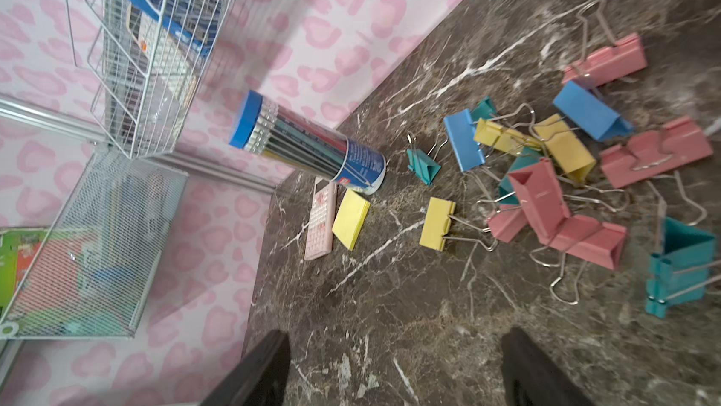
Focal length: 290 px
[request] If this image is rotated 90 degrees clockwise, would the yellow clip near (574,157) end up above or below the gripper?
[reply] Below.
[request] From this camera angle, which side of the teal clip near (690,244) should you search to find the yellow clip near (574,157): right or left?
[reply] Left.
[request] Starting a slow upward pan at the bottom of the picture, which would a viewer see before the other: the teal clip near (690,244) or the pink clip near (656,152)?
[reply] The teal clip.
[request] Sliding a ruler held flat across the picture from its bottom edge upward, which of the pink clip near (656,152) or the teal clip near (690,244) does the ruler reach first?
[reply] The teal clip.
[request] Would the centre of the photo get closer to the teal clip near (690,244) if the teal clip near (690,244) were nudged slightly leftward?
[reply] Yes.
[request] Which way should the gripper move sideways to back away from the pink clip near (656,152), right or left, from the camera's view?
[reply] Left.
